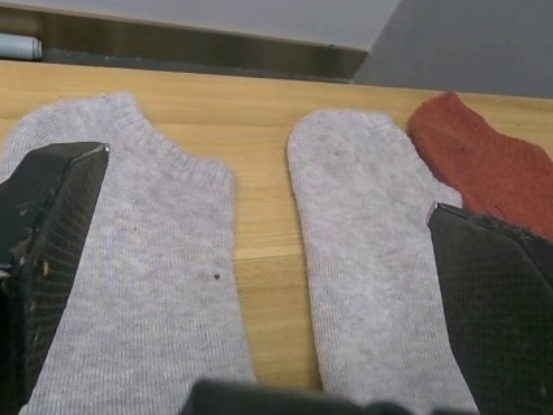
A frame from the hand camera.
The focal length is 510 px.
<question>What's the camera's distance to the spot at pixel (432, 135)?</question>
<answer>33.4 cm</answer>
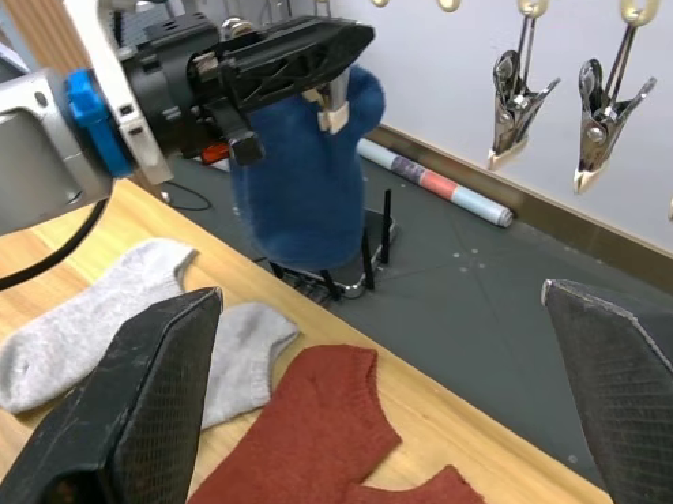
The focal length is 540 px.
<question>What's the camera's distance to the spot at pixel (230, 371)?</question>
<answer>38.9 cm</answer>
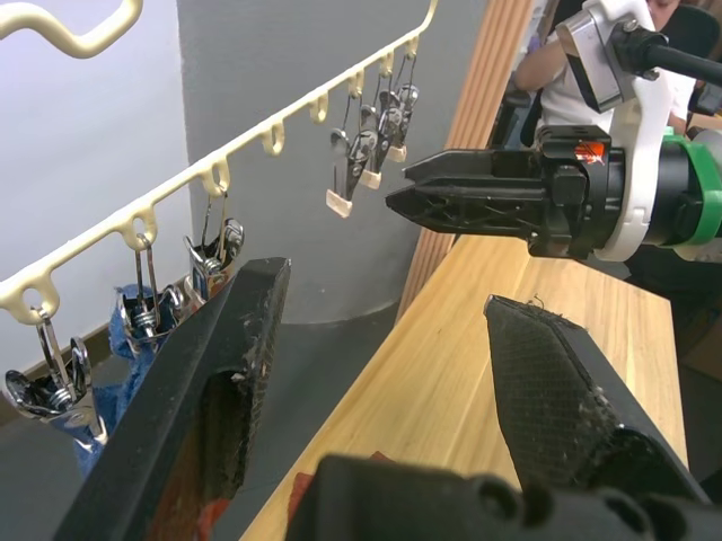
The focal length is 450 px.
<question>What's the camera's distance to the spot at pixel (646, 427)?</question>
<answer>6.3 cm</answer>
